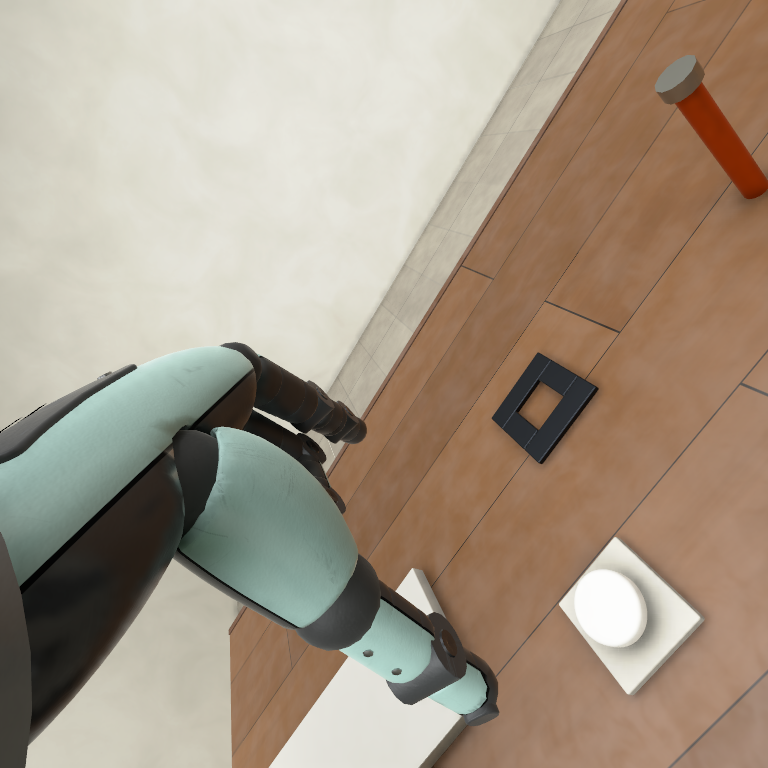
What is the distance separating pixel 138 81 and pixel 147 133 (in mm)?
222

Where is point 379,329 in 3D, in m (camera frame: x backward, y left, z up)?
(-2.914, 0.029, 0.354)

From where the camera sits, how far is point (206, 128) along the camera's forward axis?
7.704 feet

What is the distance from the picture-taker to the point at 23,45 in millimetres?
2012

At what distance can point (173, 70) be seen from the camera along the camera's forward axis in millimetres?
2209

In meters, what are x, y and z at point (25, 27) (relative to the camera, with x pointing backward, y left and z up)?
(-1.991, 1.590, 1.581)

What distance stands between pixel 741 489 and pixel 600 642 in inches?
6.73

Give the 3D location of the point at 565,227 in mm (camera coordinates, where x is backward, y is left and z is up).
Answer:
(-658, -266, 229)

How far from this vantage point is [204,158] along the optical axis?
7.876 feet

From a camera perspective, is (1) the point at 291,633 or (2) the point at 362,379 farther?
(2) the point at 362,379

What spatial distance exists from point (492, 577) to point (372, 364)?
2.31 m

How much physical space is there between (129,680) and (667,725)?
2.79 m

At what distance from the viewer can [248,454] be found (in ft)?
0.25

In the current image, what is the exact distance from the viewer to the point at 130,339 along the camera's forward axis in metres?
2.66

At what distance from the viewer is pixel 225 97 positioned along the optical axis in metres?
2.32

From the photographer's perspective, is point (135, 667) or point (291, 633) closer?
point (291, 633)

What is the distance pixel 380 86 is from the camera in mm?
2515

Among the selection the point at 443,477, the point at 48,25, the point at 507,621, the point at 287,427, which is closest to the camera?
the point at 507,621

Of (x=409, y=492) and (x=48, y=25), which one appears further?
(x=48, y=25)

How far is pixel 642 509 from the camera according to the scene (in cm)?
42.1

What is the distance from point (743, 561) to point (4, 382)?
129.54 inches

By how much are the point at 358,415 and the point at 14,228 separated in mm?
2022

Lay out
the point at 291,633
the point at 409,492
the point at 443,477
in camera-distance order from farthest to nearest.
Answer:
the point at 291,633
the point at 409,492
the point at 443,477
